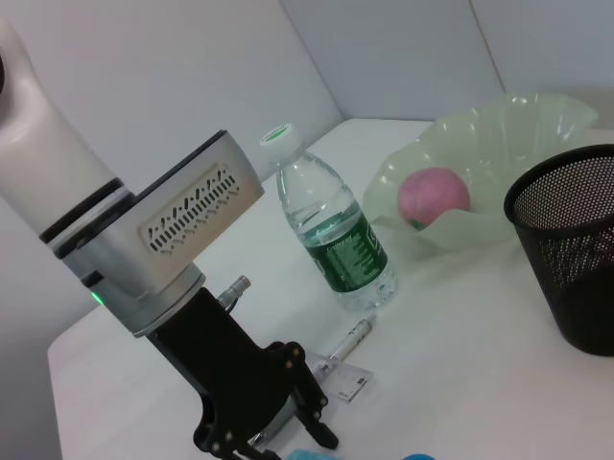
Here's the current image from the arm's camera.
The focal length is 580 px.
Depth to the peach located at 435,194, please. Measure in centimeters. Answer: It's 53.2 centimeters away.
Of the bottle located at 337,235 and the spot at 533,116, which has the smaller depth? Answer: The closer one is the bottle located at 337,235.
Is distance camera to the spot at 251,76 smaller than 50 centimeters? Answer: No.
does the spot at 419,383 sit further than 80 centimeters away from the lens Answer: No.
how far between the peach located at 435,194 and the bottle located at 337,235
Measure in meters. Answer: My estimate is 0.109 meters.
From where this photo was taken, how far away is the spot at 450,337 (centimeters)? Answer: 44.6 centimeters, roughly.
